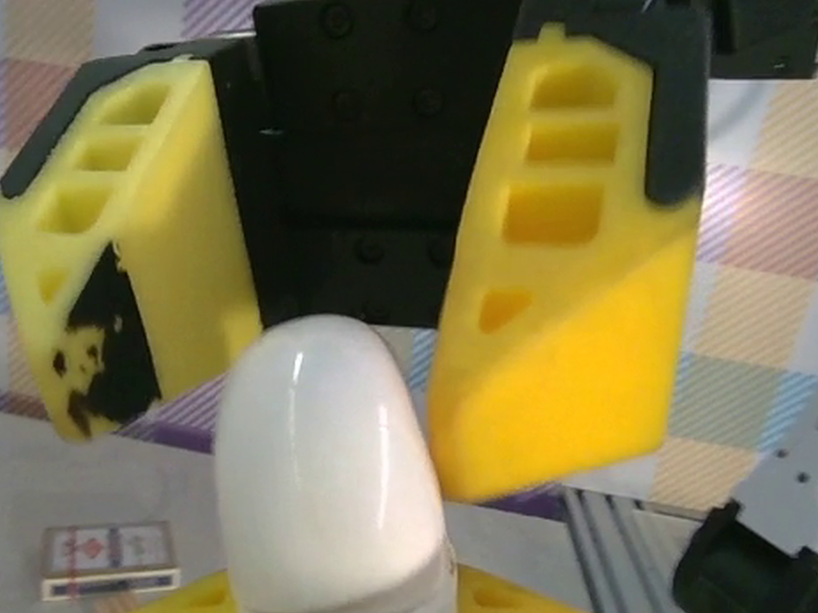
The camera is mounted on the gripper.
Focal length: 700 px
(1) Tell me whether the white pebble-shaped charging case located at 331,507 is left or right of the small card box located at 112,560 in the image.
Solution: right
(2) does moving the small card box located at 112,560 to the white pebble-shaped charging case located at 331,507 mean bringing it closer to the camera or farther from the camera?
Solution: closer
